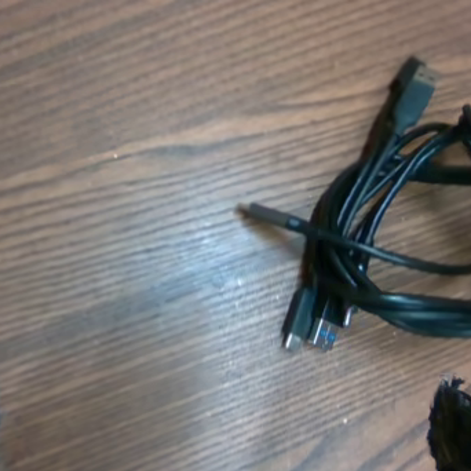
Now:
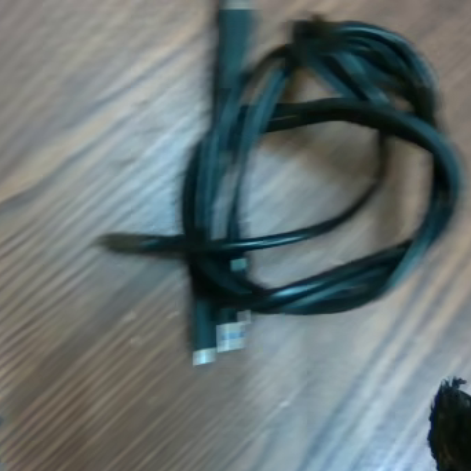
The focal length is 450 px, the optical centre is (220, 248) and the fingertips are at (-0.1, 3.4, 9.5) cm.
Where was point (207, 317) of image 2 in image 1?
[308, 307]
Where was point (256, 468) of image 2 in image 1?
out of view
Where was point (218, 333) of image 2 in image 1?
[314, 325]
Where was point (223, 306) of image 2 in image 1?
[326, 304]
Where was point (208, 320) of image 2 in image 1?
[308, 310]
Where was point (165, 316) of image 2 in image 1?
[270, 294]
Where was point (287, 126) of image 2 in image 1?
[430, 180]
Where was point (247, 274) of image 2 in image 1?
[366, 277]
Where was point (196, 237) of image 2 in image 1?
[330, 230]
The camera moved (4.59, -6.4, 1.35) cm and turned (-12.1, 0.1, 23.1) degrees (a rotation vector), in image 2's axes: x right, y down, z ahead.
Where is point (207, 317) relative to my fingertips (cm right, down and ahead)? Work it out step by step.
Same point in image 1: (308, 307)
Lens distortion: small
With the camera's turn undone = (308, 307) rotated by (12.1, -0.1, -23.1) degrees = (305, 175)
Disparity in y = 175 − 317 = -142 px
Pixels from centre = 175 − 248 = -73 px
Depth = (focal length × move down − pixels from centre × move ahead) ÷ disparity = (450 × (-6.4) − (-73) × 1.35) ÷ (-142) = (-2880 − (-98.55)) ÷ (-142) = -2781.45 ÷ (-142) = 19.6 cm
Right of the camera = (x − centre x) × depth ÷ focal length = (207 − 220) × 19.6 ÷ 450 = -0.6 cm
Down from the camera = (y − centre y) × depth ÷ focal length = (317 − 248) × 19.6 ÷ 450 = 3.0 cm
Offset = (right, down, depth) − fingertips = (-0.6, 3.0, 19.6) − (-0.1, 3.4, 9.5) = (-0.5, -0.4, 10.1) cm
Between the fingers? no
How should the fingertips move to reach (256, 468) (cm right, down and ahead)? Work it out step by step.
Same point in image 1: out of view, so can't triangulate
Estimated depth ≈ 19.9 cm
Right of the camera = (x − centre x) × depth ÷ focal length = (256 − 220) × 19.9 ÷ 450 = 1.6 cm
Down from the camera = (y − centre y) × depth ÷ focal length = (468 − 248) × 19.9 ÷ 450 = 9.7 cm
Offset = (right, down, depth) − fingertips = (1.6, 9.7, 19.9) − (-0.1, 3.4, 9.5) = (1.7, 6.3, 10.4) cm
Between the fingers? no
